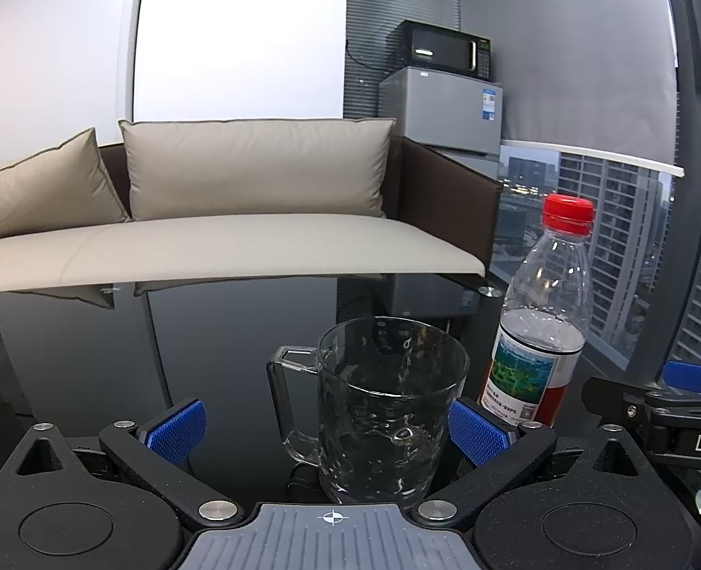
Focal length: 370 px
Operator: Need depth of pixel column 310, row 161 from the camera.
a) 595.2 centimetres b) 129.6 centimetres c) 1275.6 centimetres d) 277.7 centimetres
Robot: b
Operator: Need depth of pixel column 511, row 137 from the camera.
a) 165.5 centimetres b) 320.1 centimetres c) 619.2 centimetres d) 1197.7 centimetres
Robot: a
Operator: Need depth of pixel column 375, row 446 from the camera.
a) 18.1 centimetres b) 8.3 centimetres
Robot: a
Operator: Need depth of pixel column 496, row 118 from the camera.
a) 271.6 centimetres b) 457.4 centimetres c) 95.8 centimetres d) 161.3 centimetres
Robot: d
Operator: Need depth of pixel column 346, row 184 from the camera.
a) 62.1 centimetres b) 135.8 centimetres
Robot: b
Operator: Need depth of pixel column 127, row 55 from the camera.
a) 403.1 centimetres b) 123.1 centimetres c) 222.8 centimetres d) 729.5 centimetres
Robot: b
